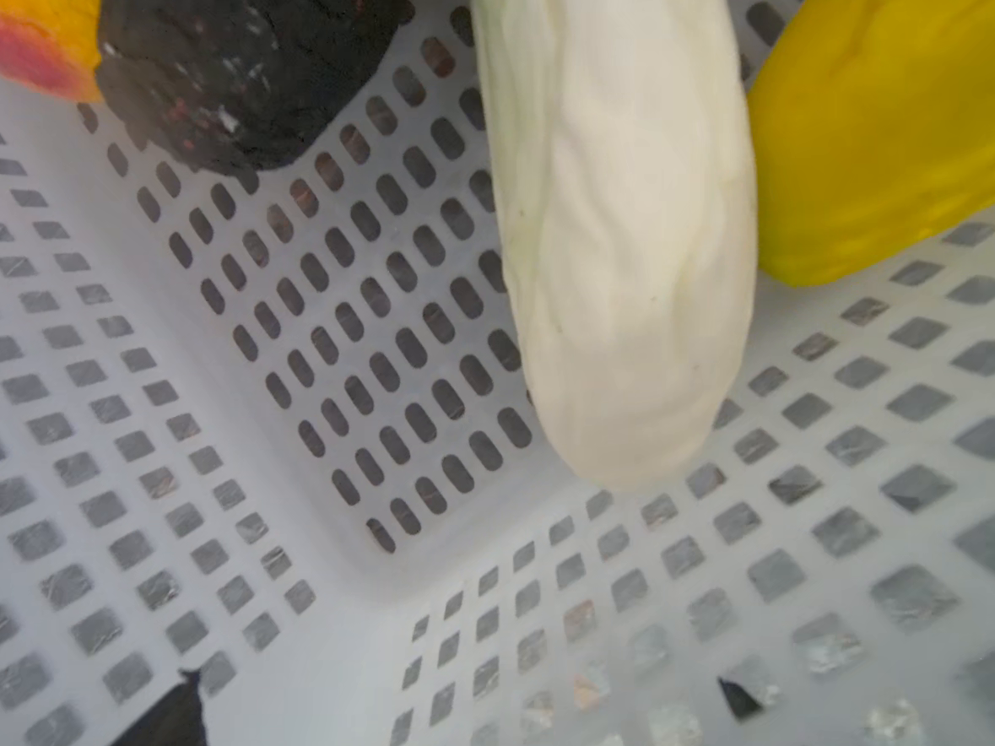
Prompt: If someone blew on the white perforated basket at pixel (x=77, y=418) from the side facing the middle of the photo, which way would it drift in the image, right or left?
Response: Left

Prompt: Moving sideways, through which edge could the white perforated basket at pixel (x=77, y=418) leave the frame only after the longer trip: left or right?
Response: Right

